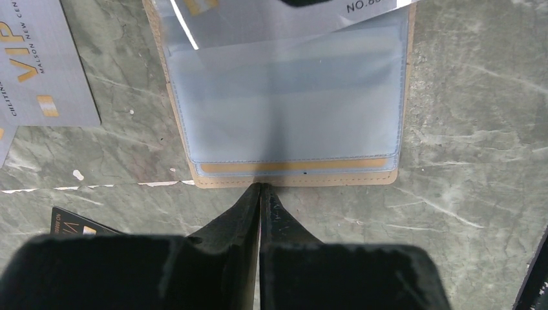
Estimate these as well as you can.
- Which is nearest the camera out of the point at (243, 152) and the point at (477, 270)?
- The point at (243, 152).
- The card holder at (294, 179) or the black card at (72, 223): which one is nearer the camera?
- The card holder.
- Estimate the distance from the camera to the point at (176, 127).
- 14 cm.
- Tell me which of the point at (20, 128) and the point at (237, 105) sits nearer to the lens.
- The point at (237, 105).
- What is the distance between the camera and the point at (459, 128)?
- 12 cm.
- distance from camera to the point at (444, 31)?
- 11 cm.
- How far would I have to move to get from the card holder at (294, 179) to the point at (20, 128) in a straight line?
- 15 cm.
